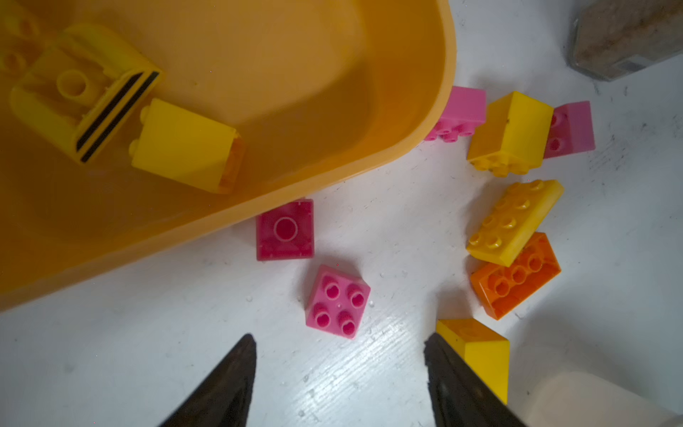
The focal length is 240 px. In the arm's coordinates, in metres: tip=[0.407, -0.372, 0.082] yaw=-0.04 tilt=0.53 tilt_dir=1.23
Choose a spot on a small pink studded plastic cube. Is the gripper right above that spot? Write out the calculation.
Small pink studded plastic cube: pixel (335, 307)
Where the gripper would land: (323, 302)
Error right in the image ~ 0.007 m
Error up in the image ~ -0.004 m
Image right, in the arm's axes = (cos(yaw), sin(yaw)) = (cos(-0.04), sin(-0.04)) = (0.999, -0.040)
Image up, in the arm's axes = (-sin(yaw), cos(yaw)) = (0.040, 0.999)
Move = error right * image right + error up * image up = 0.007 * (0.999, -0.040) + (-0.004) * (0.040, 0.999) = (0.007, -0.004) m
New position = tip + move = (0.407, -0.372) + (0.007, -0.004) = (0.414, -0.376) m
Distance to move = sqrt(0.007**2 + (-0.004)**2) = 0.008 m
Lined up (within 0.02 m)? 0.008 < 0.02, so yes
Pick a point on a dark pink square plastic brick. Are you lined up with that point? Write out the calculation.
Dark pink square plastic brick: pixel (285, 224)
Where the gripper would land: (323, 302)
Error right in the image ~ -0.022 m
Error up in the image ~ 0.044 m
Image right, in the arm's axes = (cos(yaw), sin(yaw)) = (cos(-0.04), sin(-0.04)) = (0.999, -0.040)
Image up, in the arm's axes = (-sin(yaw), cos(yaw)) = (0.040, 0.999)
Move = error right * image right + error up * image up = -0.022 * (0.999, -0.040) + 0.044 * (0.040, 0.999) = (-0.020, 0.045) m
New position = tip + move = (0.407, -0.372) + (-0.020, 0.045) = (0.387, -0.327) m
Distance to move = sqrt((-0.020)**2 + 0.045**2) = 0.049 m
Lined up (within 0.02 m)? 0.049 >= 0.02, so no
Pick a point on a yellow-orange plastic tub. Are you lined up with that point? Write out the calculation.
Yellow-orange plastic tub: pixel (328, 79)
Where the gripper would land: (323, 302)
Error right in the image ~ 0.005 m
Error up in the image ~ 0.132 m
Image right, in the arm's axes = (cos(yaw), sin(yaw)) = (cos(-0.04), sin(-0.04)) = (0.999, -0.040)
Image up, in the arm's axes = (-sin(yaw), cos(yaw)) = (0.040, 0.999)
Move = error right * image right + error up * image up = 0.005 * (0.999, -0.040) + 0.132 * (0.040, 0.999) = (0.010, 0.132) m
New position = tip + move = (0.407, -0.372) + (0.010, 0.132) = (0.417, -0.240) m
Distance to move = sqrt(0.010**2 + 0.132**2) = 0.132 m
Lined up (within 0.02 m)? 0.132 >= 0.02, so no
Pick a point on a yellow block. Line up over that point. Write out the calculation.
Yellow block: pixel (508, 141)
Where the gripper would land: (323, 302)
Error right in the image ~ 0.115 m
Error up in the image ~ 0.092 m
Image right, in the arm's axes = (cos(yaw), sin(yaw)) = (cos(-0.04), sin(-0.04)) = (0.999, -0.040)
Image up, in the arm's axes = (-sin(yaw), cos(yaw)) = (0.040, 0.999)
Move = error right * image right + error up * image up = 0.115 * (0.999, -0.040) + 0.092 * (0.040, 0.999) = (0.119, 0.087) m
New position = tip + move = (0.407, -0.372) + (0.119, 0.087) = (0.526, -0.285) m
Distance to move = sqrt(0.119**2 + 0.087**2) = 0.147 m
Lined up already (within 0.02 m)? 0.147 >= 0.02, so no
